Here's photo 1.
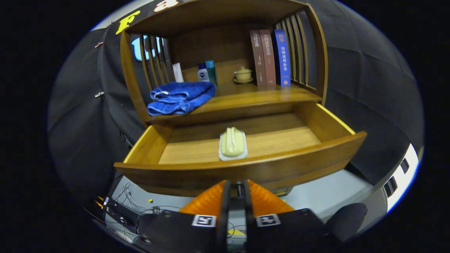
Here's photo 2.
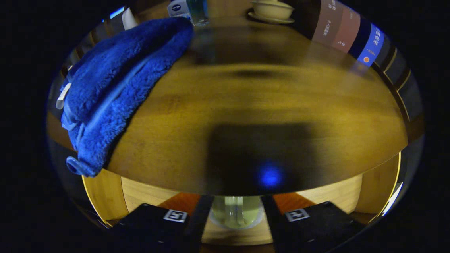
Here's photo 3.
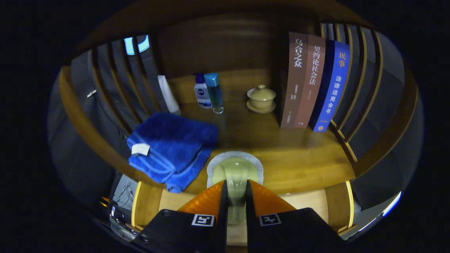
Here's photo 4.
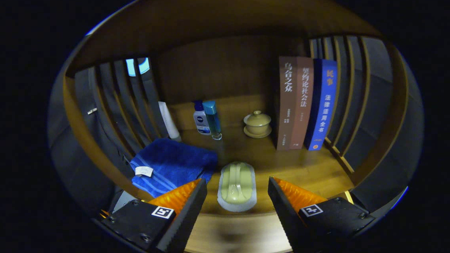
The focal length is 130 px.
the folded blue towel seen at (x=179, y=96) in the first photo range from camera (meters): 0.346
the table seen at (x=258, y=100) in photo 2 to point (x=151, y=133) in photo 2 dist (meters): 0.071
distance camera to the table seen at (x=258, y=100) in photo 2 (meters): 0.076
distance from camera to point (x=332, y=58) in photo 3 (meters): 0.143
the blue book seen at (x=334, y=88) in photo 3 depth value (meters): 0.184
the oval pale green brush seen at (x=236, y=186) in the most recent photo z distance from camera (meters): 0.192
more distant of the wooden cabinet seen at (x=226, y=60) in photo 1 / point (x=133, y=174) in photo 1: wooden cabinet seen at (x=226, y=60) in photo 1
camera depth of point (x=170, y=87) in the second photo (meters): 0.090
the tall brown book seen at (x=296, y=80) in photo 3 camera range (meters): 0.214
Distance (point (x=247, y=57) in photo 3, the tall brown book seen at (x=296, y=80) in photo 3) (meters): 0.195
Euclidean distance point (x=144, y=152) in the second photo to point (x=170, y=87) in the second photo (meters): 0.058
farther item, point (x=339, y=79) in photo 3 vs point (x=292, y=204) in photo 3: point (x=292, y=204) in photo 3
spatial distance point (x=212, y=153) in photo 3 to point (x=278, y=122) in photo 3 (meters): 0.194
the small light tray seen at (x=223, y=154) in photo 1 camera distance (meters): 0.306
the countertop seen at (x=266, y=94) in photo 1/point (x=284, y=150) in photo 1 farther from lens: countertop seen at (x=266, y=94) in photo 1
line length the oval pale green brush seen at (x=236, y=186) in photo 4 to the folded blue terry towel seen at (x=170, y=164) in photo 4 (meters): 0.150
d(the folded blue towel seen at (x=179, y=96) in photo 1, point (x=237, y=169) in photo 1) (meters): 0.285
